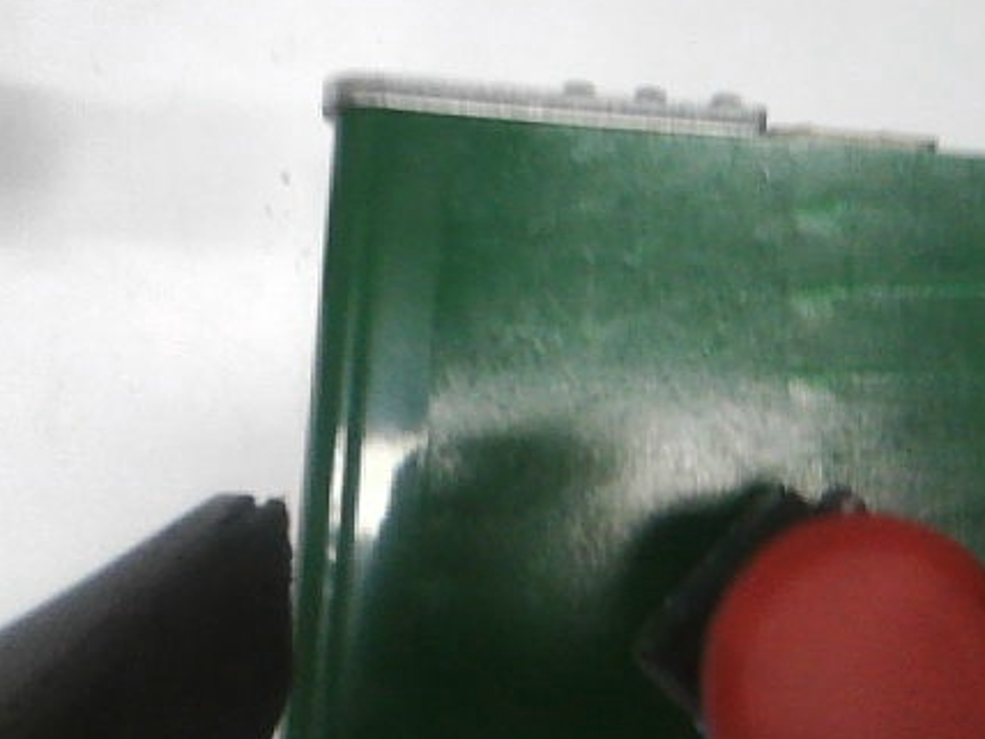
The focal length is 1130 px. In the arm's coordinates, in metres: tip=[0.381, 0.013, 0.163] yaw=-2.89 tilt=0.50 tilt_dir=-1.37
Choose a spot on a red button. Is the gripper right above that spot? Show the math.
Red button: pixel (868, 666)
Spot straight below the gripper: (630, 568)
Gap right in the image ≈ 0.022 m
Gap up in the image ≈ -0.003 m
Image right, in the arm's axes = (cos(yaw), sin(yaw)) = (cos(-2.89), sin(-2.89)) = (-0.969, -0.249)
Image up, in the arm's axes = (-sin(yaw), cos(yaw)) = (0.249, -0.969)
Move = gap right * image right + gap up * image up = 0.022 * (-0.969, -0.249) + (-0.003) * (0.249, -0.969) = (-0.022, -0.003) m
New position = tip + move = (0.381, 0.013) + (-0.022, -0.003) = (0.359, 0.010) m
Distance to move = sqrt((-0.022)^2 + (-0.003)^2) = 0.022 m
Lined up (within 0.02 m)? 0.022 >= 0.02, so no
